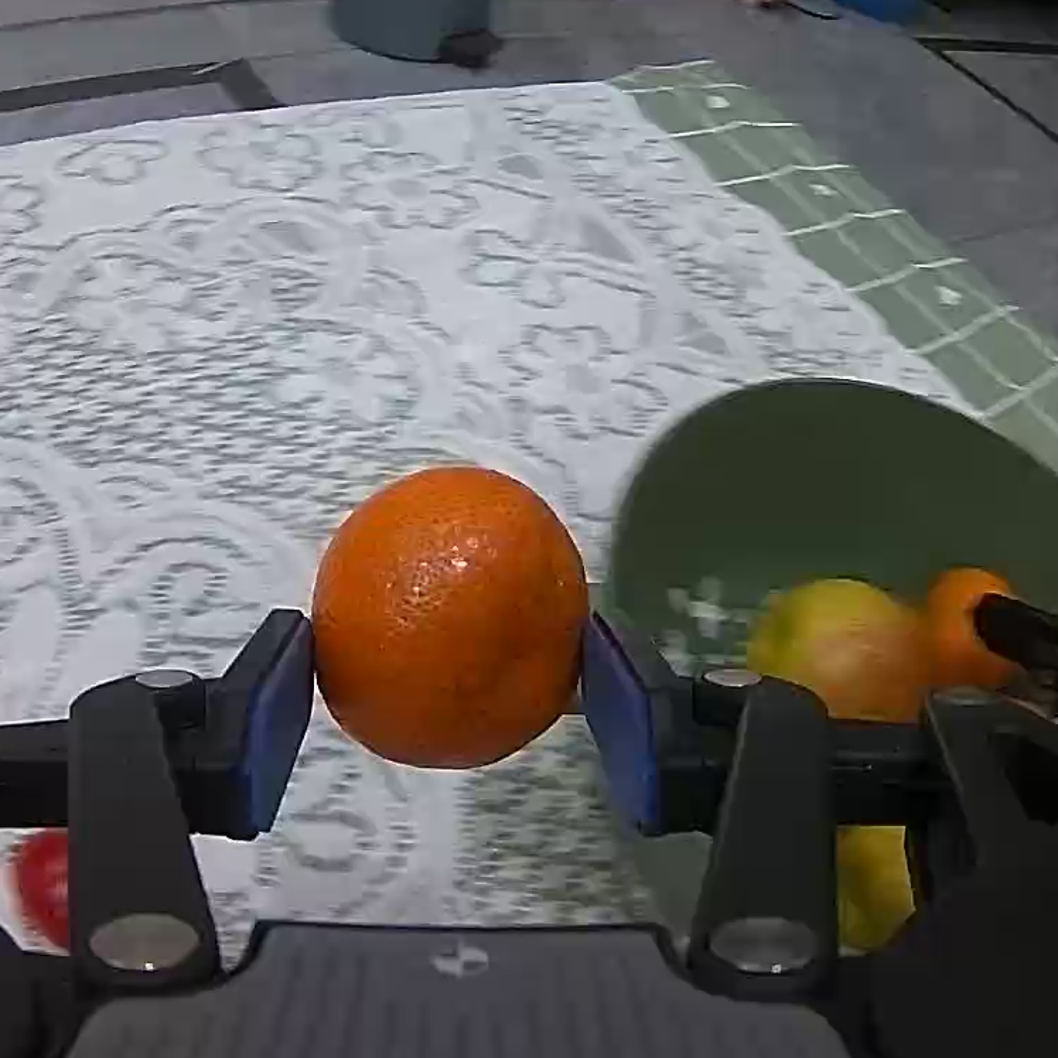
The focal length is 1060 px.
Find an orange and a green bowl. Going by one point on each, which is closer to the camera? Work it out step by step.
Orange: at (449, 599), depth: about 13.8 cm
Green bowl: at (778, 484), depth: about 32.4 cm
Compare the depths: 13.8 < 32.4
Answer: orange
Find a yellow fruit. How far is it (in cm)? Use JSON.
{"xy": [833, 637], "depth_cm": 27.3}
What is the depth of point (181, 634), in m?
0.300
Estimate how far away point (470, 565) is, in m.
0.141
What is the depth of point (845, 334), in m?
0.482
